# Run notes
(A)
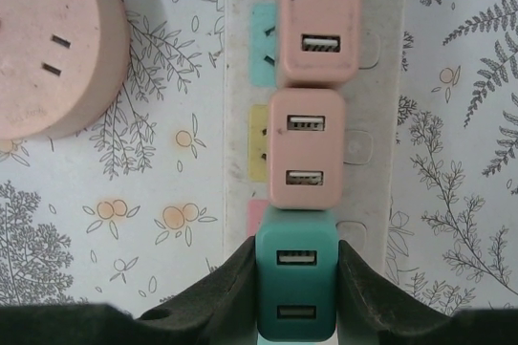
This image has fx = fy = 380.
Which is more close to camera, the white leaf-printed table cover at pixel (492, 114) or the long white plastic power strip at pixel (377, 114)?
Closer: the long white plastic power strip
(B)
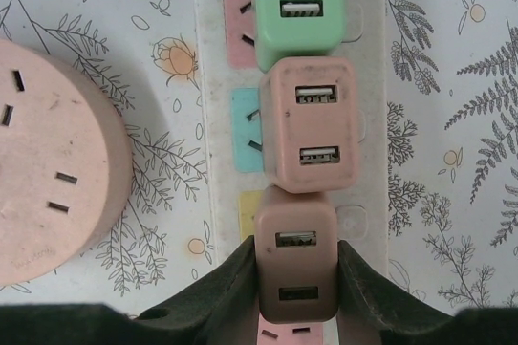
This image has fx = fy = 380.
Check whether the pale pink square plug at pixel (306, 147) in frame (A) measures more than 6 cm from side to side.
nope
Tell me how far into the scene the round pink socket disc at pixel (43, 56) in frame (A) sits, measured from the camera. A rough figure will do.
16 cm, roughly.
